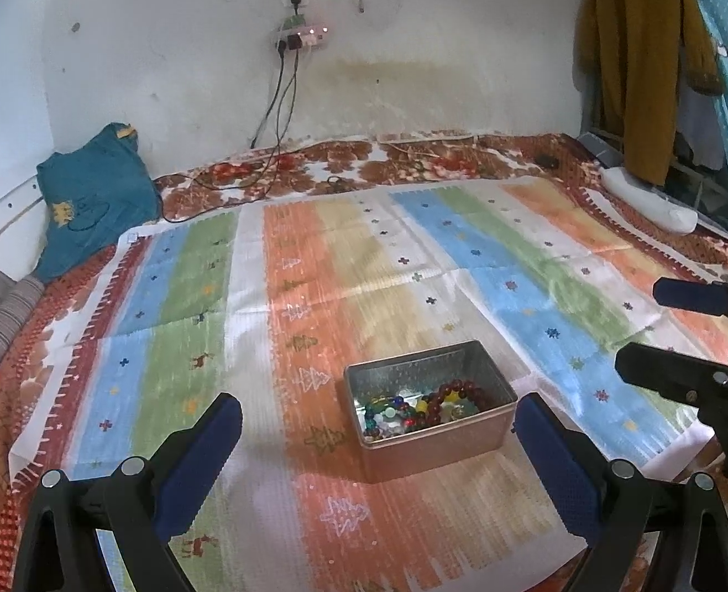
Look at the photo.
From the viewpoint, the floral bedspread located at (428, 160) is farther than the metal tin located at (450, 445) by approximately 73.3 centimetres.
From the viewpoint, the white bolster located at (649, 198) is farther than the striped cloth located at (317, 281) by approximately 22.9 centimetres.
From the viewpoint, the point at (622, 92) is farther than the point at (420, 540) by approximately 58.0 centimetres.
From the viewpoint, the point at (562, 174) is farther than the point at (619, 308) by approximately 51.8 centimetres.
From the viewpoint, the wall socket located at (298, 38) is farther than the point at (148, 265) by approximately 17.6 centimetres.
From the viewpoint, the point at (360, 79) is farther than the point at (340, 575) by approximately 76.1 centimetres.
